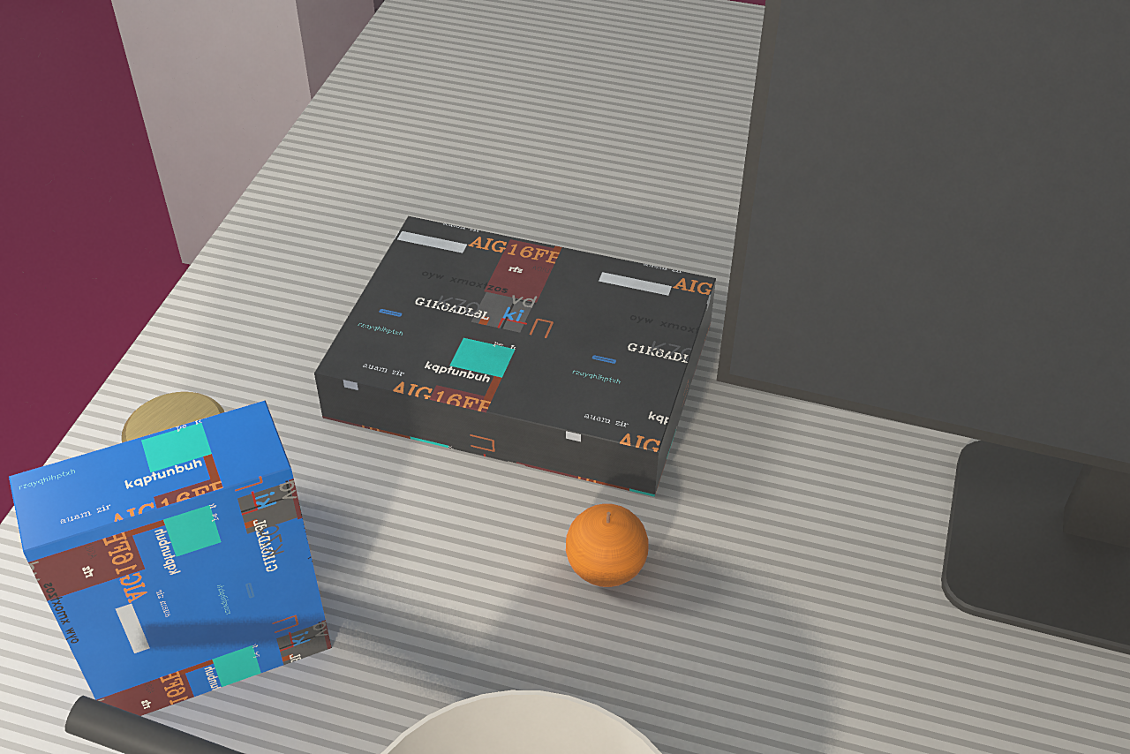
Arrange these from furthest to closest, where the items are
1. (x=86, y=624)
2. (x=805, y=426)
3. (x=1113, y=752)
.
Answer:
1. (x=805, y=426)
2. (x=1113, y=752)
3. (x=86, y=624)

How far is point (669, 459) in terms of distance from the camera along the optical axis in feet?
3.49

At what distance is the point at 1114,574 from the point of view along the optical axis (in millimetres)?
977

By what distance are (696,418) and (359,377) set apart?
278 millimetres

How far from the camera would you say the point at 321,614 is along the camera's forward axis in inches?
35.72

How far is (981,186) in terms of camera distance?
2.625ft

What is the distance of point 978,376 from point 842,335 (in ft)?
0.32

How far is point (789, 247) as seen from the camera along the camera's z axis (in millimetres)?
877

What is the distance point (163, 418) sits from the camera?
94.3 cm

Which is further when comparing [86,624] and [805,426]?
[805,426]

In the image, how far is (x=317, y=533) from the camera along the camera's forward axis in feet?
3.31

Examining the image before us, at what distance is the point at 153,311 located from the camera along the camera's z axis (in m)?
2.25

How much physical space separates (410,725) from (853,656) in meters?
0.32

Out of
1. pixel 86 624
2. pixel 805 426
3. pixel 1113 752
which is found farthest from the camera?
pixel 805 426

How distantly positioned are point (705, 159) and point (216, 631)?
71.0 cm

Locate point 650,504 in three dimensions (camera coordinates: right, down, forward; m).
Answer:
(0.067, 0.100, 1.032)

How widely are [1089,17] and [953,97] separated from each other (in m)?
0.09

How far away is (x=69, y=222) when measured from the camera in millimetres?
2410

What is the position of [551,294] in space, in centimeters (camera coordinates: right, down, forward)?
(-1.2, -7.0, 111.5)

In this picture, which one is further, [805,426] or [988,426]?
[805,426]

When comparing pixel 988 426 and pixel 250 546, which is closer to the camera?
pixel 250 546

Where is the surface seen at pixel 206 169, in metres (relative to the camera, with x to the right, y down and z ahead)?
(-0.584, -0.337, 2.150)

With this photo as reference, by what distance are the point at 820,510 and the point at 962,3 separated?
43.4 cm
